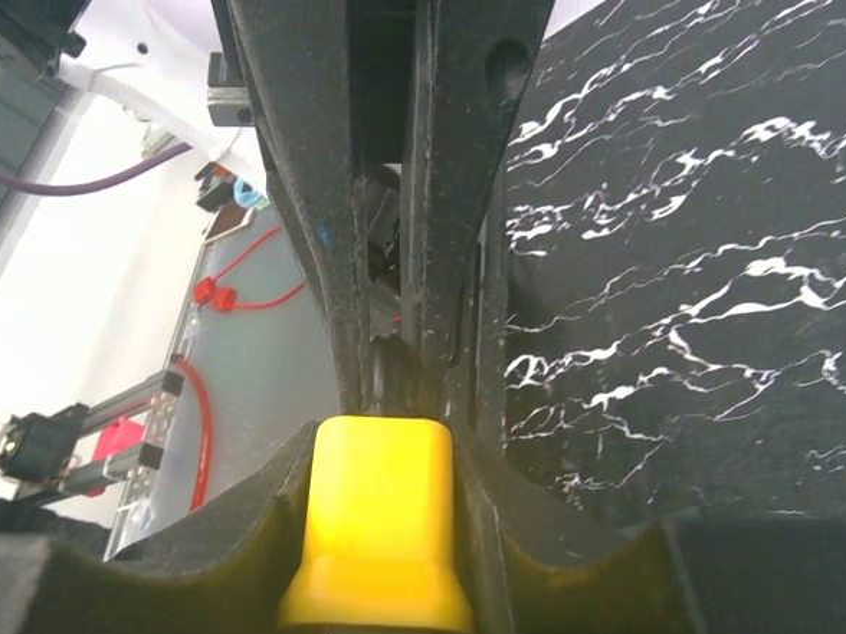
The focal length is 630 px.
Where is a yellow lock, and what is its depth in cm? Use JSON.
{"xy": [377, 581], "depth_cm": 8.9}
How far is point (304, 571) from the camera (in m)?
0.092
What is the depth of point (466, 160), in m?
0.111
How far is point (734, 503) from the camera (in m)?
0.325
